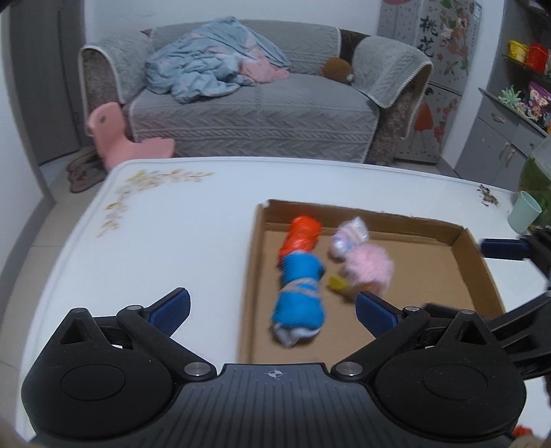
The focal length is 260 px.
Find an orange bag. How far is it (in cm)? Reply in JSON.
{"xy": [303, 234], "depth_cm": 29.5}
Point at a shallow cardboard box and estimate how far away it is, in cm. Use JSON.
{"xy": [439, 263], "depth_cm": 32.3}
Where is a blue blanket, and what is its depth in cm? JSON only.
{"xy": [201, 64], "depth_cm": 95.5}
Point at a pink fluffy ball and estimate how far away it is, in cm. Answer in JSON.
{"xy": [368, 263], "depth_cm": 25.2}
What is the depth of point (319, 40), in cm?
121.4
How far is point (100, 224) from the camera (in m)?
0.332
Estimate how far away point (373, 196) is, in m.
0.429
